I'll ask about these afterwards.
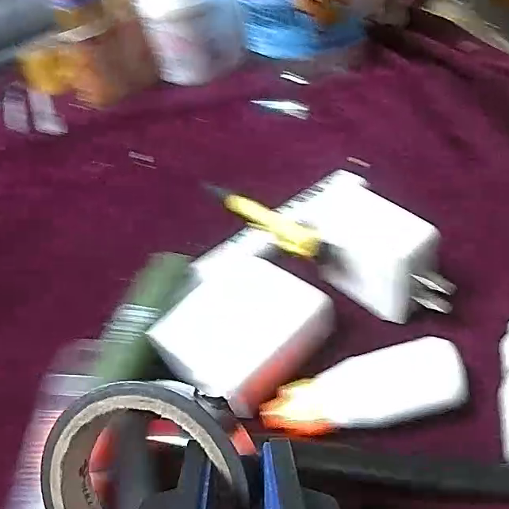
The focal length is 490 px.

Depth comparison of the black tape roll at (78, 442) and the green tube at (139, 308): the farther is the green tube.
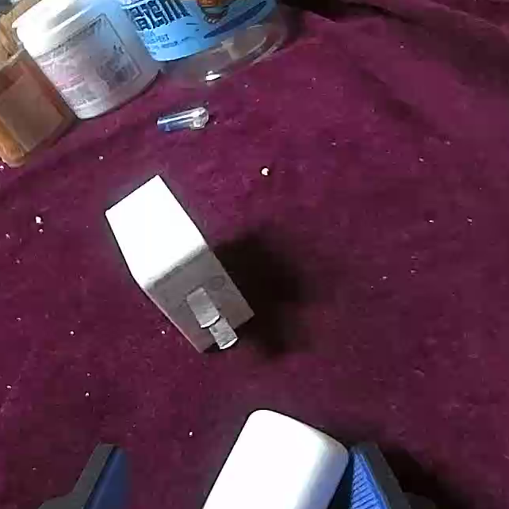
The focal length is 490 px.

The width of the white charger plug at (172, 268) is 2.3 cm.
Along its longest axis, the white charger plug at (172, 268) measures 6.1 cm.
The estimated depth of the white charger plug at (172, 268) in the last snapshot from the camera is 13.8 cm.
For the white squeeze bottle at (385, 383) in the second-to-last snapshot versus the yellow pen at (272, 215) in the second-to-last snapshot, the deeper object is the yellow pen.
